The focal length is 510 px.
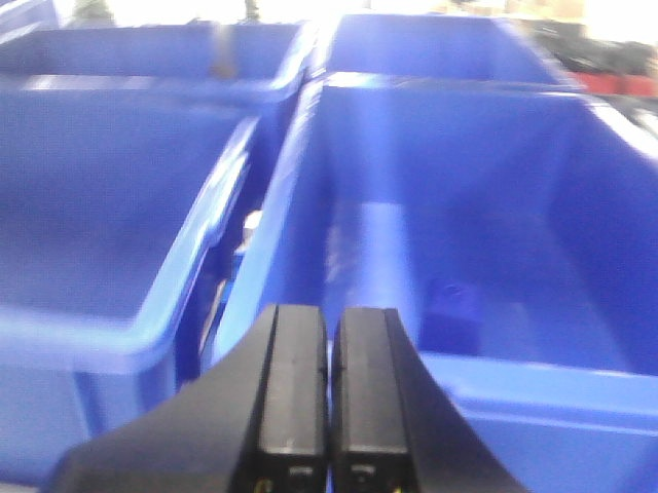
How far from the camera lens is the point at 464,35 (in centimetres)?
105.0

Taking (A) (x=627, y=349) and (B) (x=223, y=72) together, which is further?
(B) (x=223, y=72)

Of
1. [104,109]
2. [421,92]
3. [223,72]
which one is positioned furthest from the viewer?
[223,72]

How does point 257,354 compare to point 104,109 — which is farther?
point 104,109

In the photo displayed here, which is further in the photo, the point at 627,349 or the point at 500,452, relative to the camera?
the point at 627,349

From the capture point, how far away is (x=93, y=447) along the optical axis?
0.062 metres

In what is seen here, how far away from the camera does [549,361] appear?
0.474 meters

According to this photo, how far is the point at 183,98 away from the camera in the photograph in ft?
1.793

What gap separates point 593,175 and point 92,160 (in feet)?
1.833

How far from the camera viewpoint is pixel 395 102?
24.98 inches

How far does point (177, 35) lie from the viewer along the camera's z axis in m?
0.837

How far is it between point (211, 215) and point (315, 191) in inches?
8.61

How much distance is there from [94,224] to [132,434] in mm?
598

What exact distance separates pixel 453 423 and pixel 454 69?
1.092 metres

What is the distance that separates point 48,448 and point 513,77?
84.2 centimetres

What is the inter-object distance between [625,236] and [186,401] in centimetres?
52.3

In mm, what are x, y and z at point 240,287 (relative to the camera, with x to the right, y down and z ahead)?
(-45, 36, 294)

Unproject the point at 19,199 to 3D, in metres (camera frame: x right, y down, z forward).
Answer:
(-0.351, -0.029, 0.602)

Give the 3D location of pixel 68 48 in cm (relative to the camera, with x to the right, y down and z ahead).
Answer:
(-40.7, -28.8, 83.8)

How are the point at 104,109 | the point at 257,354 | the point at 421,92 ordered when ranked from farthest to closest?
1. the point at 421,92
2. the point at 104,109
3. the point at 257,354

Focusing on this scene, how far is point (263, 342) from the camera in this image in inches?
3.96

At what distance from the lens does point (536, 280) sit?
0.575 m

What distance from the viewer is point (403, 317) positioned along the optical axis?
20.32 inches
